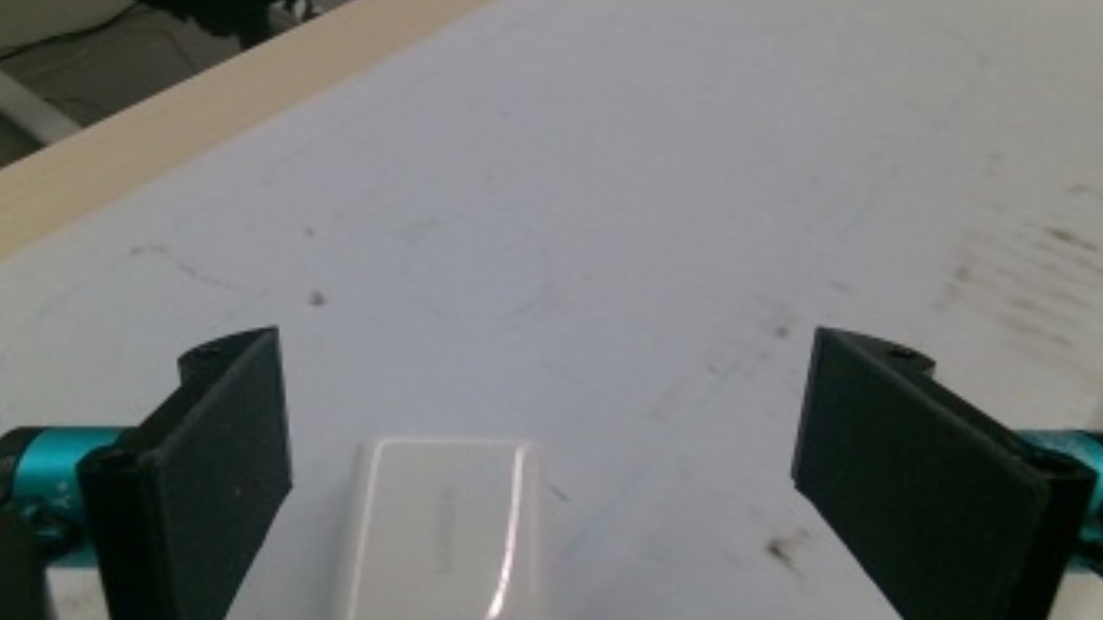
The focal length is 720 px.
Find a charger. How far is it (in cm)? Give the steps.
Pixel: (441, 559)
Opposite edges: (342, 550), (539, 556)
Span in pixels = sqrt((539 - 342)^2 + (556 - 550)^2) = 197 px
Real span ≈ 4.3 cm
Distance from the camera = focal length * real span / span in pixels = 720 * 4.3 / 197 = 15.7 cm
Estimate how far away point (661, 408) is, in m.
0.210
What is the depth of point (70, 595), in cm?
17.5
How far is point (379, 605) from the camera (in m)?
0.148
